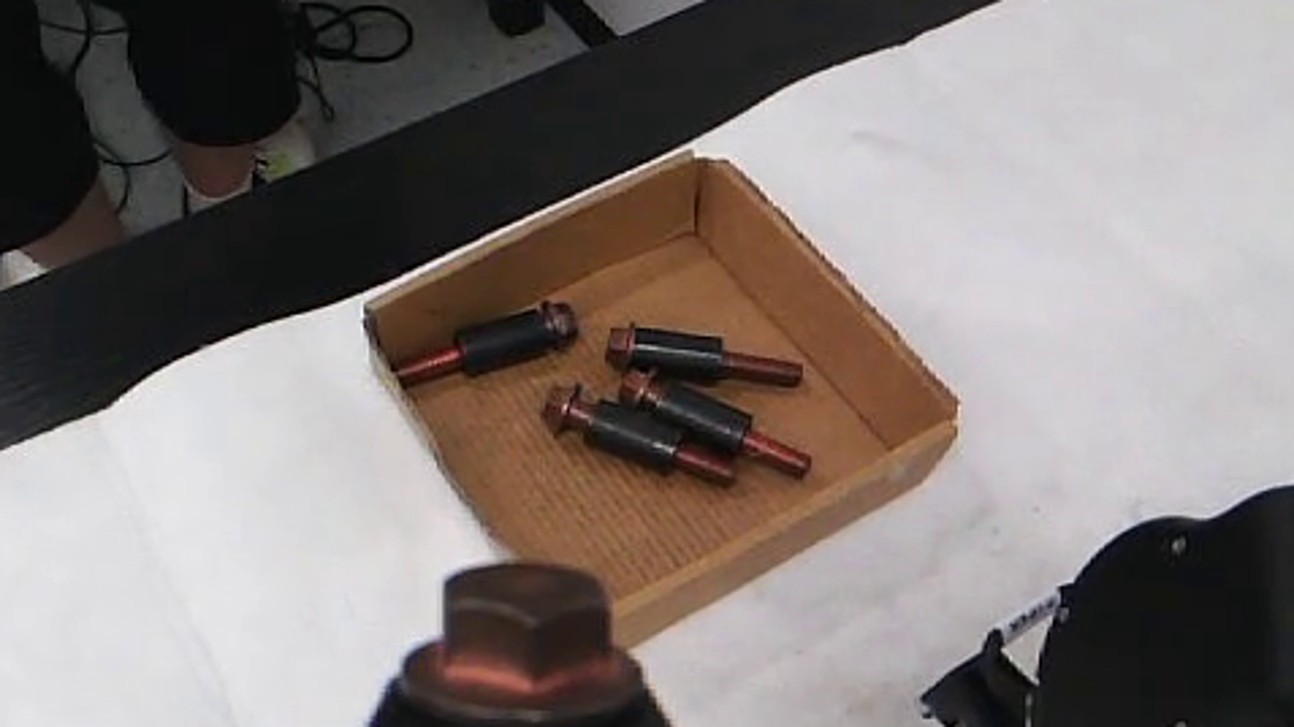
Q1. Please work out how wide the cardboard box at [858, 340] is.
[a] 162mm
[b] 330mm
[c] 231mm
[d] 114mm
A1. [a]

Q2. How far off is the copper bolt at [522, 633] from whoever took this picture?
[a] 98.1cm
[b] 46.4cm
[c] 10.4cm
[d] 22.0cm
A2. [c]

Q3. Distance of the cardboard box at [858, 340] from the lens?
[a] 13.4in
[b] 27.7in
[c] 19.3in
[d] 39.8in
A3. [c]

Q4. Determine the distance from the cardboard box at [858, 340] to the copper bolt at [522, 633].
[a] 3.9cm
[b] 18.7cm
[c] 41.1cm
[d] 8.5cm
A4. [c]

